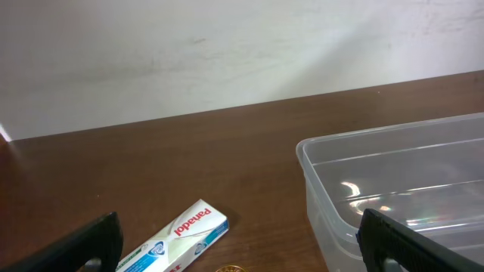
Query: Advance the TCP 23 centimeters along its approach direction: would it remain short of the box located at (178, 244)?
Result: no
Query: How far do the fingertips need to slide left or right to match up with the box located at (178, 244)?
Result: 67 millimeters left
